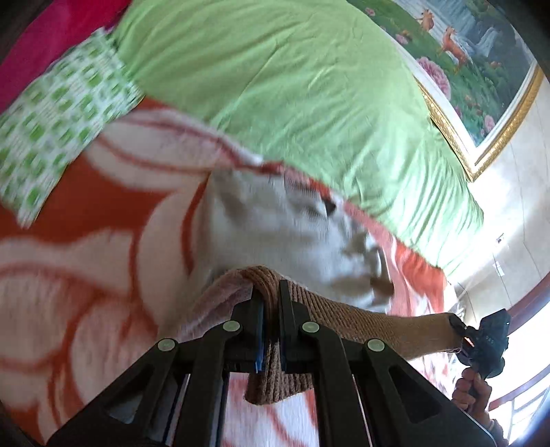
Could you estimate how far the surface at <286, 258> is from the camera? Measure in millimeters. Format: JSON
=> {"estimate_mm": 379}
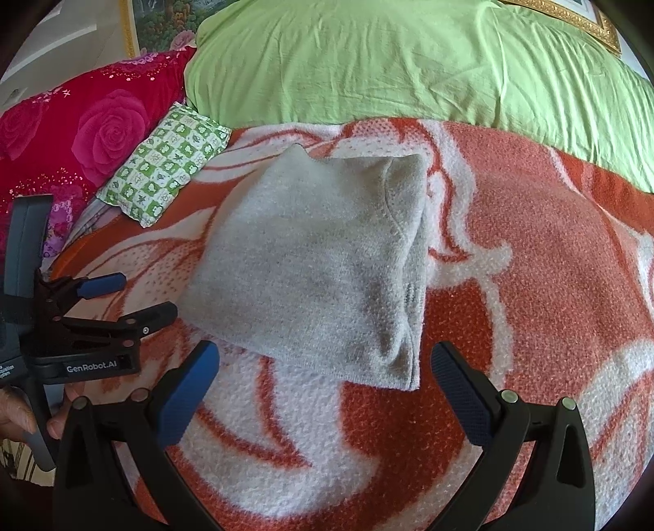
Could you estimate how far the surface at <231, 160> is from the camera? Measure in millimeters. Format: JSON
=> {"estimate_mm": 542}
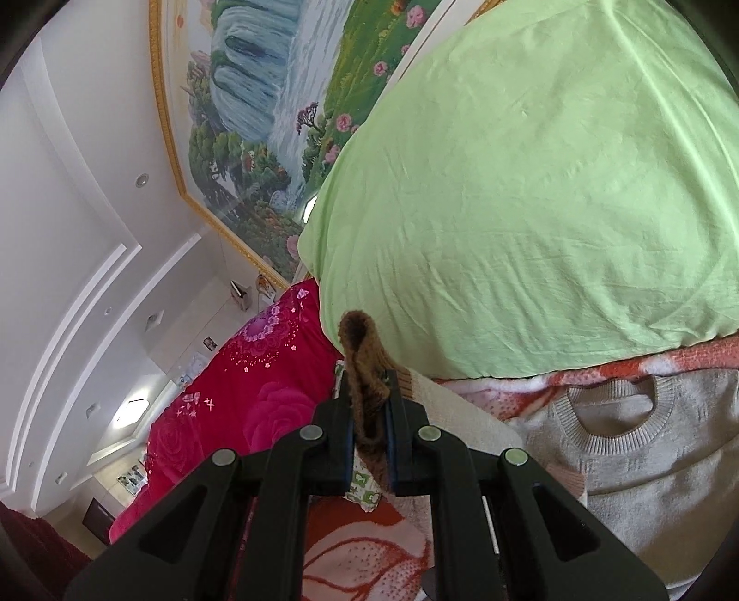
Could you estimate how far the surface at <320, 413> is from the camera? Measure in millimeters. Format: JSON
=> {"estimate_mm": 88}
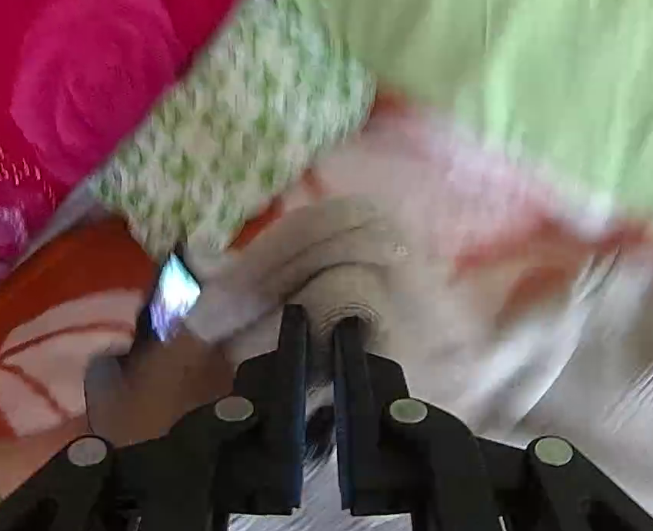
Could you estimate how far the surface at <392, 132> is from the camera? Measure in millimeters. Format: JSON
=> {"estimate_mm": 554}
